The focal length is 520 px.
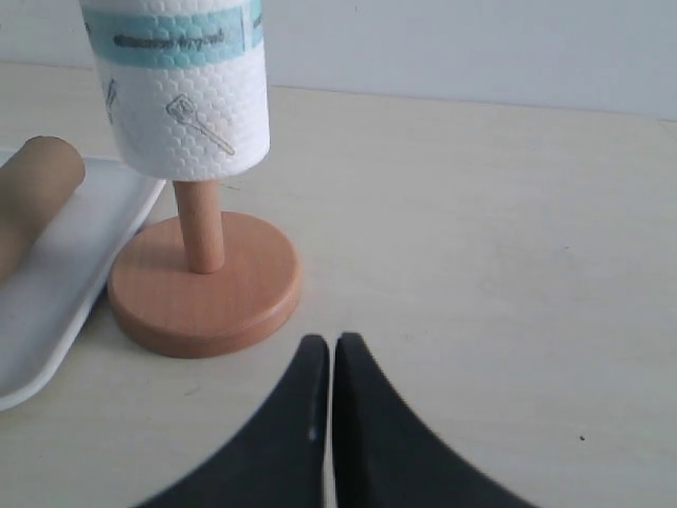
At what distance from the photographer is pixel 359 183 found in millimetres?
487

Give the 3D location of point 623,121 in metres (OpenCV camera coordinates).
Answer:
(0.338, -0.132, 0.622)

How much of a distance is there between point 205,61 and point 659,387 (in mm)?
316

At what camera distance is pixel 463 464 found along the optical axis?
0.070 meters

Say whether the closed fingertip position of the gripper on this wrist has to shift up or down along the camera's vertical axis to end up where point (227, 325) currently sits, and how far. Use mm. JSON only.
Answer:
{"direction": "down", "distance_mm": 24}

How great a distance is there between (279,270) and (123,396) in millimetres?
121

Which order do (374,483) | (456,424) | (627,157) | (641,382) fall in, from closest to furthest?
(374,483) < (456,424) < (641,382) < (627,157)

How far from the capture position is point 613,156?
1.809ft

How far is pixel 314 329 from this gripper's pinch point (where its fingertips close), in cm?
22.6

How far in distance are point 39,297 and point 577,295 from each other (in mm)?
373

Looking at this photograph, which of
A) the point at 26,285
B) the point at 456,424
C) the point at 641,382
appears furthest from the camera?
the point at 26,285

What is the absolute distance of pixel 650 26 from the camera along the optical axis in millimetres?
570

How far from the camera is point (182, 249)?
1.202 ft

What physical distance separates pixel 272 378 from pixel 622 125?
52.1 centimetres

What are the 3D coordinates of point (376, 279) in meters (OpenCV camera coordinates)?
(0.029, 0.035, 0.383)

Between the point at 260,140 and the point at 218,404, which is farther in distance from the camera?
the point at 218,404

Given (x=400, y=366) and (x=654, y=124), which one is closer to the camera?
(x=400, y=366)

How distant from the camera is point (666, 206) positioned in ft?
1.573

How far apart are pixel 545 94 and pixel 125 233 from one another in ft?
1.638

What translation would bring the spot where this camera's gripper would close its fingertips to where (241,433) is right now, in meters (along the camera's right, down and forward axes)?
(-0.013, -0.003, -0.043)

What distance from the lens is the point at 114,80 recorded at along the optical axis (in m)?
0.214

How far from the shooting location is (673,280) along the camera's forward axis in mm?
399

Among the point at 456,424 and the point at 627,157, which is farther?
the point at 627,157

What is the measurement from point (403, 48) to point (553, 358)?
1.338 feet

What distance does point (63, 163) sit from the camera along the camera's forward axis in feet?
1.338

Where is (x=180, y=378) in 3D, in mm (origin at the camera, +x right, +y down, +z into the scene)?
(-92, 86, 309)

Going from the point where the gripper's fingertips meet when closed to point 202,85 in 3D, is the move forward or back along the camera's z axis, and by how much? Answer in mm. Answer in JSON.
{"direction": "forward", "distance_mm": 98}
